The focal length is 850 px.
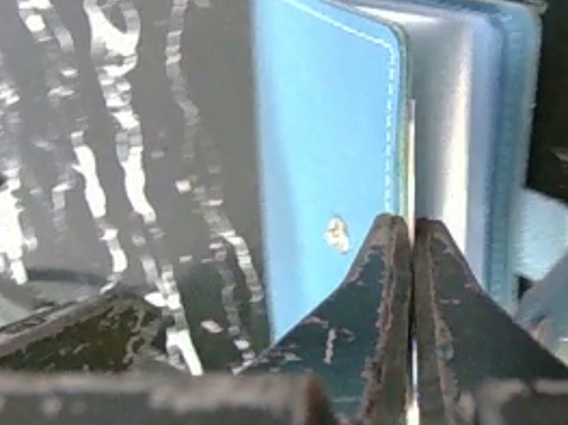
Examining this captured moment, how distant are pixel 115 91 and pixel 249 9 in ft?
0.29

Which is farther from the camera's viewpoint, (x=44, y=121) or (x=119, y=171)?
(x=44, y=121)

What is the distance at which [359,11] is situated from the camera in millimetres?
164

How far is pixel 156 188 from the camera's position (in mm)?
312

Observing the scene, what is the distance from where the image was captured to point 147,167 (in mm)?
310

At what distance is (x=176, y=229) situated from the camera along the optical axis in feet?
1.02

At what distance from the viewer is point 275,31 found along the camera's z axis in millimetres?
186

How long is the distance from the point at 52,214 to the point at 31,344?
0.23 m

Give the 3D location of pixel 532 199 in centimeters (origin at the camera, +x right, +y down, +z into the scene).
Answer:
(5.5, -0.3, 18.5)

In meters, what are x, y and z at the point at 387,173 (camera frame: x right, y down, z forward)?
(0.020, -0.008, 0.166)

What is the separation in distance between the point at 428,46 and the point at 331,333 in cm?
7.9

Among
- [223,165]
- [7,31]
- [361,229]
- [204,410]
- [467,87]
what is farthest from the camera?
[7,31]

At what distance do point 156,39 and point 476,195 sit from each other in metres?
0.15

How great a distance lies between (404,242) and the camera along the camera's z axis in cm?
13.0

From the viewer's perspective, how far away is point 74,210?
368 mm

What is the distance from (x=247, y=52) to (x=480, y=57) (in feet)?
0.34

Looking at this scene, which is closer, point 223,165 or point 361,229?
point 361,229

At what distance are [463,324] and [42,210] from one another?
0.32m

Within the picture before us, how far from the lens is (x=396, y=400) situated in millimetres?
76

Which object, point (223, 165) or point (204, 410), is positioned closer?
point (204, 410)

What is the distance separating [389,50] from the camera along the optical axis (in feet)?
0.51

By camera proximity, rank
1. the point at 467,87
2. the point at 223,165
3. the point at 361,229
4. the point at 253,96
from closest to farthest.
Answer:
the point at 467,87 < the point at 361,229 < the point at 253,96 < the point at 223,165

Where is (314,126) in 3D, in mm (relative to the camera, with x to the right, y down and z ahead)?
(7, -19, 183)
